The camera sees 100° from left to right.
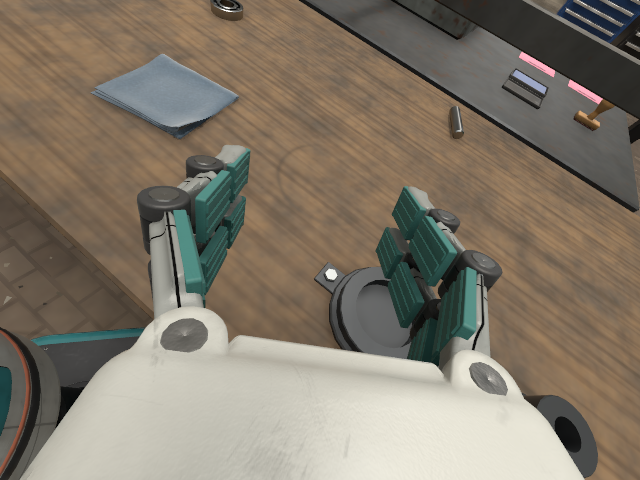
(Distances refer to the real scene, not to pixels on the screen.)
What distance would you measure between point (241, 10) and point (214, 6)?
0.165 feet

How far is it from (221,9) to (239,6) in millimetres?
51

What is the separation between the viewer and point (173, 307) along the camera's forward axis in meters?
0.060

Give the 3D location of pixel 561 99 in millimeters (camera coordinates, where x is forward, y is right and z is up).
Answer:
(787, 706, 411)

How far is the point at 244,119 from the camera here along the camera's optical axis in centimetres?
39.5

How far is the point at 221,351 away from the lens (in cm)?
4.9

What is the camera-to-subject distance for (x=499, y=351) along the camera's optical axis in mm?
305

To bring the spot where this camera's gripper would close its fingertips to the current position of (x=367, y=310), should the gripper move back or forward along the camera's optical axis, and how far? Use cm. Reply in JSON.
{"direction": "forward", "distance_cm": 13.2}

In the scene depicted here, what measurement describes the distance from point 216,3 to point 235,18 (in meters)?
0.045

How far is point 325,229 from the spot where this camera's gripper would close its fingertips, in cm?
18.2

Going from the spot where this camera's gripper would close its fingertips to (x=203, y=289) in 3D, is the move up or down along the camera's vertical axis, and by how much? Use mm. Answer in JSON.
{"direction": "down", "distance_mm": 25}

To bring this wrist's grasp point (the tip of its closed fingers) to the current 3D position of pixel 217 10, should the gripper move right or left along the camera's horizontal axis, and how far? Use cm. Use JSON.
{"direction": "left", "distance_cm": 19.7}

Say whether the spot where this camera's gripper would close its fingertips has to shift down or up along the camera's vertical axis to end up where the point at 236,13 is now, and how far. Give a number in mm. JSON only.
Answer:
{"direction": "up", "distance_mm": 430}

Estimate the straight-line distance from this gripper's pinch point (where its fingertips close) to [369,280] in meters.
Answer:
0.155

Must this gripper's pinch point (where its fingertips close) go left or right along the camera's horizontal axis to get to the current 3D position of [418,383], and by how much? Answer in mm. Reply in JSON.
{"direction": "right", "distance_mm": 19}

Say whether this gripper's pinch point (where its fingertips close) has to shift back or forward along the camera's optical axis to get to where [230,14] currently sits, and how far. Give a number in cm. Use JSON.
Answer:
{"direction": "forward", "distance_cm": 37.4}

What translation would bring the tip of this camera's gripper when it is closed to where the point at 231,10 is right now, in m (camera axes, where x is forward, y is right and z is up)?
(0.372, -0.171, 0.431)

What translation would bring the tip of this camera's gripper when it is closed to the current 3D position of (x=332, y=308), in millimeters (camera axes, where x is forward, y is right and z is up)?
(124, 13, -82)

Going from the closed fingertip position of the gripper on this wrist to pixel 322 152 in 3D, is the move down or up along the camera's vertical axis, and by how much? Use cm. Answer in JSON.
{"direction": "up", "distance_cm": 11.8}

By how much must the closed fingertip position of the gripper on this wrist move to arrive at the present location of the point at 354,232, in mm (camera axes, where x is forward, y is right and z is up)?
(191, 43, -3)
